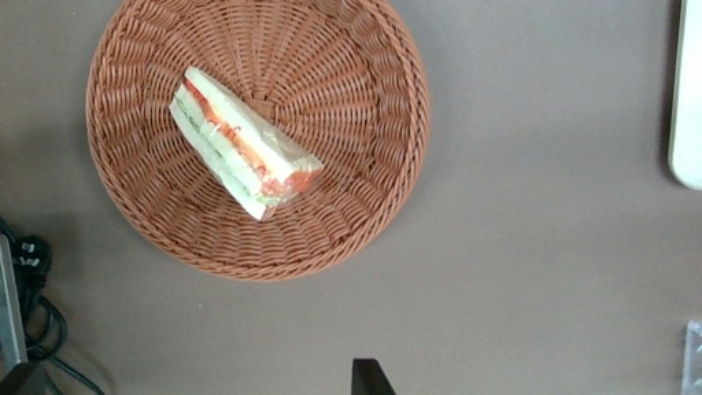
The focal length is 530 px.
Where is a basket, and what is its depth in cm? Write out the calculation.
Pixel: (381, 58)
Opposite edges: (87, 93), (428, 126)
Apparent span = √((428 - 87)² + (126 - 93)²) = 343 px
Actual span ≈ 29.3 cm
Distance from the camera = focal length × actual span / apparent span = 530 × 29.3 / 343 = 45.3 cm
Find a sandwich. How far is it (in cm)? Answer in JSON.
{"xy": [244, 143], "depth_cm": 41.6}
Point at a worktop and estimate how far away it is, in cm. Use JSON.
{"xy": [518, 277], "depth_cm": 53.6}
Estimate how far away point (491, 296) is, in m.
0.543
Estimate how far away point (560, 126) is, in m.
0.496
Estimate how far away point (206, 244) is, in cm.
50.4
